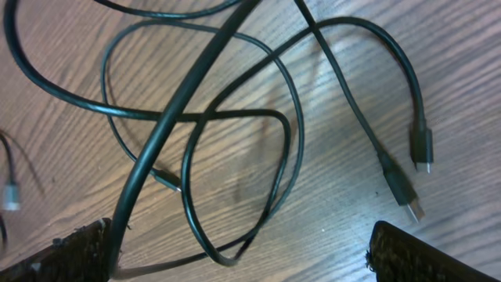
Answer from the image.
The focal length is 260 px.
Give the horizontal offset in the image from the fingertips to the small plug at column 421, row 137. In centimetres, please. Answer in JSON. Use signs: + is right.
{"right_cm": 11.4}
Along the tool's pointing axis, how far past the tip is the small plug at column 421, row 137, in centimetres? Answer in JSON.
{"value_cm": 8.1}
